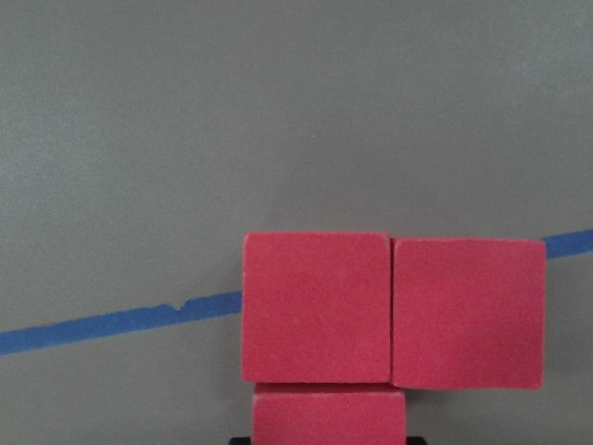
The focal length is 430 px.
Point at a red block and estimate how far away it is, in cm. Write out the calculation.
Pixel: (293, 414)
Edges: (253, 414), (404, 414)
Size in pixels = 404 - 253 = 151 px
Actual size ≈ 5.0 cm
Depth = focal length * actual size / size in pixels = 430 * 5.0 / 151 = 14.2 cm
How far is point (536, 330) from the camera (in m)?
0.14
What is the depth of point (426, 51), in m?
0.20
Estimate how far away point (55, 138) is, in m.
0.20
